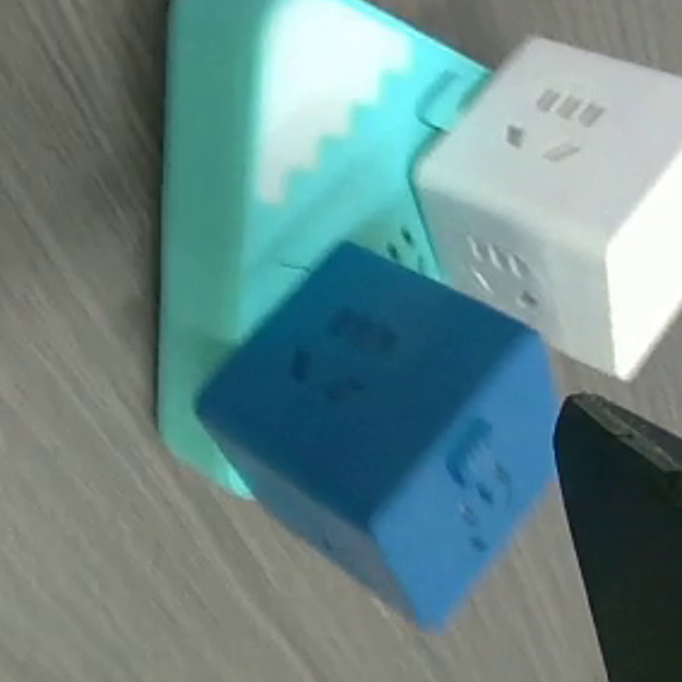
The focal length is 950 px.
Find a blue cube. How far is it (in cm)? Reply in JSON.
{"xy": [383, 411], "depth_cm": 20.1}
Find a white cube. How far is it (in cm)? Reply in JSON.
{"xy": [579, 188], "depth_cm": 22.4}
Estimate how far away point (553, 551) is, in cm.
41.2
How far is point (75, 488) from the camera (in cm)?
25.4
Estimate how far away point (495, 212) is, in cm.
23.1
